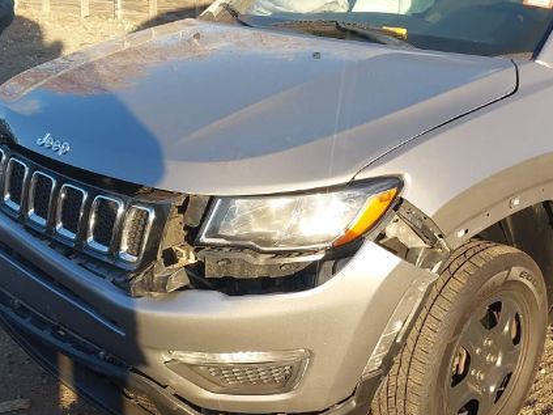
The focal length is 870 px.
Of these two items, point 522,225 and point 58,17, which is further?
point 58,17

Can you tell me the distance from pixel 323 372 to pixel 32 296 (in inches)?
38.1

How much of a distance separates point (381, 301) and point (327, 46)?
117 cm

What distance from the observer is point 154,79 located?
2963 mm

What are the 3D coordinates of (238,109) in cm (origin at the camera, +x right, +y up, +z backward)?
(-11, 29, -266)

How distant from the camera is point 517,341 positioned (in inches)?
120

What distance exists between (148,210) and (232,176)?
0.25 m

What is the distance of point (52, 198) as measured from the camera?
2.66 meters

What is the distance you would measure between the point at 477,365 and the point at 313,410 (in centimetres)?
73

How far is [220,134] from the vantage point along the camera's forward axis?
253 centimetres

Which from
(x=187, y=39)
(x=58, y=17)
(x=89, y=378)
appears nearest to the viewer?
(x=89, y=378)

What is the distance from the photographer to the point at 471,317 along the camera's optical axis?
2739mm

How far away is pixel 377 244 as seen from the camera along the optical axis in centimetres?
237

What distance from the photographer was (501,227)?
2942 mm

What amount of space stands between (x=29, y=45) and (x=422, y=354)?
1100 centimetres

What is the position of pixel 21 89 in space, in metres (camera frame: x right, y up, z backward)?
(-0.90, 0.41, -3.16)

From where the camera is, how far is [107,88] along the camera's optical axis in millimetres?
2935

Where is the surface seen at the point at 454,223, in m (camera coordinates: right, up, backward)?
(0.52, -0.05, -2.54)

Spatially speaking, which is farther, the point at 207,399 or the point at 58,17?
the point at 58,17

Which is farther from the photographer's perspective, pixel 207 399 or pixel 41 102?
pixel 41 102

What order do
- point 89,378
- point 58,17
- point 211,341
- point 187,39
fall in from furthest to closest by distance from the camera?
point 58,17, point 187,39, point 89,378, point 211,341

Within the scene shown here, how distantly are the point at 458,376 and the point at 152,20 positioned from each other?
11.6m

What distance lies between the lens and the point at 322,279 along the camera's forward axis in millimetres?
2335
